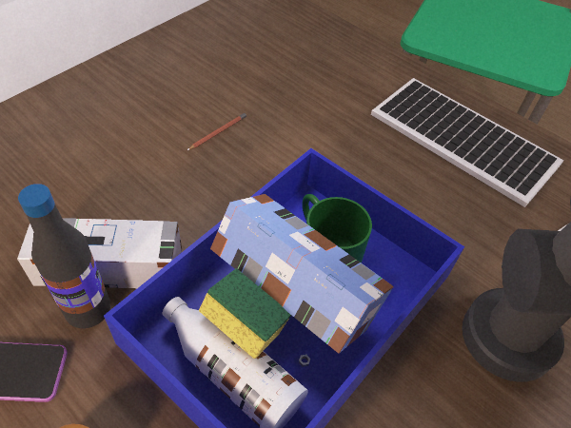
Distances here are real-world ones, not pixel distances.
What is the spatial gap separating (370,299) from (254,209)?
176 millimetres

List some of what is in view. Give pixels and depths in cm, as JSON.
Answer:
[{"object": "box", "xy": [301, 269], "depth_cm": 61.1}, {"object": "pencil", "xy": [218, 131], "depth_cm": 92.1}, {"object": "bottle", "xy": [237, 369], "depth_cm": 60.3}]

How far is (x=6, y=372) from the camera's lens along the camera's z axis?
642mm

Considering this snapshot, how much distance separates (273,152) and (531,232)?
0.449 m

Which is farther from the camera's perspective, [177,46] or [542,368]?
[177,46]

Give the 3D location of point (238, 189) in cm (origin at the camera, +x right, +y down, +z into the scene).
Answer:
(-7.5, -3.8, 85.2)

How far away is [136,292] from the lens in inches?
25.39

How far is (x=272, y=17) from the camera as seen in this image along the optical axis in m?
1.153

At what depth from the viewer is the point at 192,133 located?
923 mm

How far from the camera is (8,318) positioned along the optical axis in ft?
2.278

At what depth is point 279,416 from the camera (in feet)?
1.896

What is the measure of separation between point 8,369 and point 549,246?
2.054 feet

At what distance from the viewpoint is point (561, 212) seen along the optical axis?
33.96 inches

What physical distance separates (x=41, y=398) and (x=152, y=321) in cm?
15.4

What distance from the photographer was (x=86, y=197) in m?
0.825

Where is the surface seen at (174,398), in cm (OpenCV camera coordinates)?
(-12.8, 21.2, 62.3)
